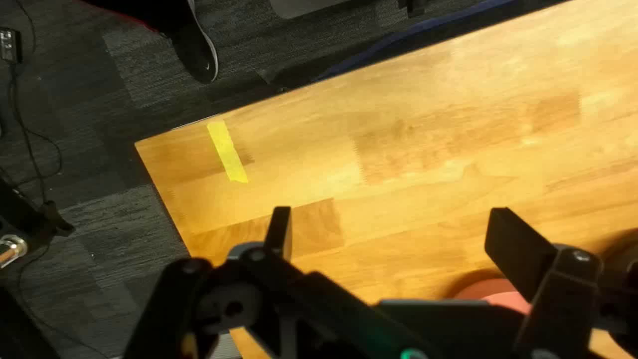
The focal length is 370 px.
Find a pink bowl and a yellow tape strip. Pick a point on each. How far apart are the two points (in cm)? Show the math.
Pink bowl: at (508, 298), depth ≈ 50.3 cm
Yellow tape strip: at (227, 151), depth ≈ 48.5 cm
Gap across the image ≈ 43.1 cm
Depth gap = 50.3 - 48.5 = 1.8 cm
Total distance = √(gap across the image² + depth gap²) = √(43.1² + 1.8²) = 43.1 cm
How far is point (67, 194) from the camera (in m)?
1.458
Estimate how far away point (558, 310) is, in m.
0.084
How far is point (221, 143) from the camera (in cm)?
48.1
